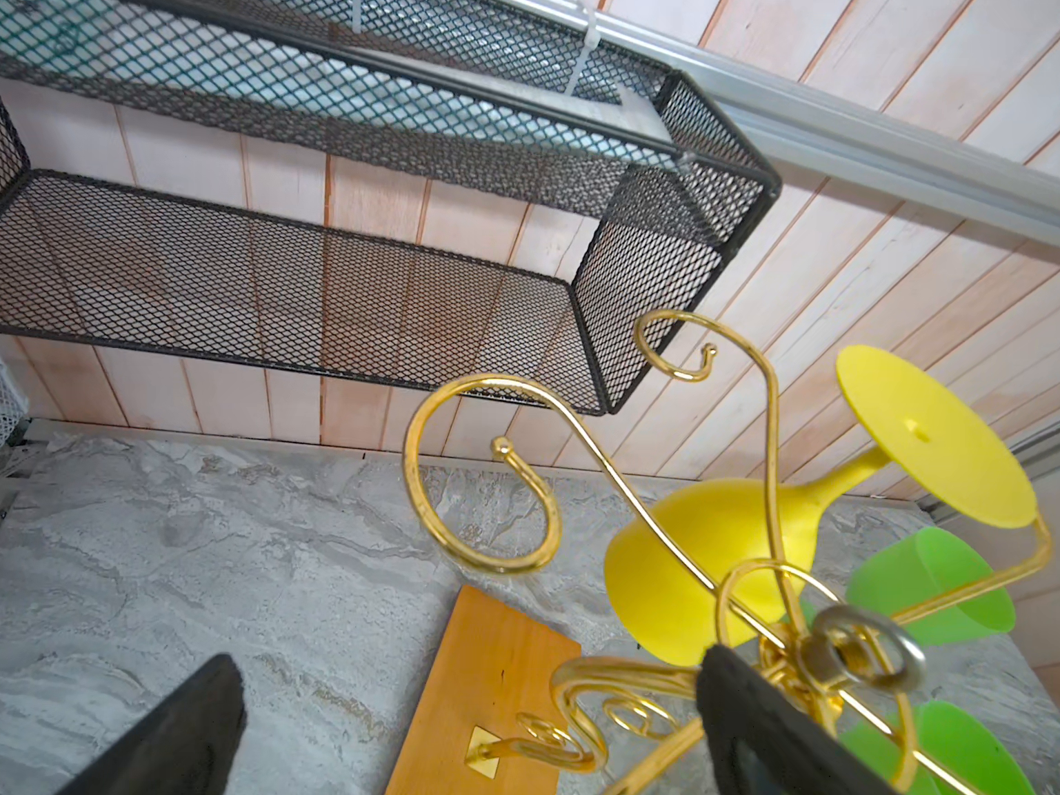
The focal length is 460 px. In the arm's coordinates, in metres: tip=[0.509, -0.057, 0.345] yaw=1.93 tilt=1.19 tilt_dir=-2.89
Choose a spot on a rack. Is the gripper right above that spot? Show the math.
Rack: pixel (420, 80)
Spot straight below the gripper: (361, 786)
Offset right in the image ≈ -0.028 m (measured parallel to the ground, though from here the point appears right of the landing spot)
Offset up in the image ≈ 0.134 m
Image right, in the arm's axes = (cos(yaw), sin(yaw)) = (cos(1.93), sin(1.93)) = (-0.352, 0.936)
Image up, in the arm's axes = (-sin(yaw), cos(yaw)) = (-0.936, -0.352)
Move = offset right · image right + offset up · image up = -0.028 · (-0.352, 0.936) + 0.134 · (-0.936, -0.352) = (-0.116, -0.073) m
New position = tip + move = (0.509, -0.057) + (-0.116, -0.073) = (0.393, -0.130) m
Length of the move = √((-0.116)² + (-0.073)²) = 0.137 m
Lined up (within 0.02 m)? 0.137 ≥ 0.02, so no
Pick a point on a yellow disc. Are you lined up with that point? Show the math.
Yellow disc: pixel (916, 419)
Spot straight below the gripper: (361, 786)
Offset right in the image ≈ 0.153 m
Offset up in the image ≈ 0.075 m
Image right, in the arm's axes = (cos(yaw), sin(yaw)) = (cos(1.93), sin(1.93)) = (-0.352, 0.936)
Image up, in the arm's axes = (-sin(yaw), cos(yaw)) = (-0.936, -0.352)
Move = offset right · image right + offset up · image up = 0.153 · (-0.352, 0.936) + 0.075 · (-0.936, -0.352) = (-0.124, 0.117) m
New position = tip + move = (0.509, -0.057) + (-0.124, 0.117) = (0.385, 0.060) m
Length of the move = √((-0.124)² + 0.117²) = 0.170 m
Lined up (within 0.02 m)? 0.170 ≥ 0.02, so no
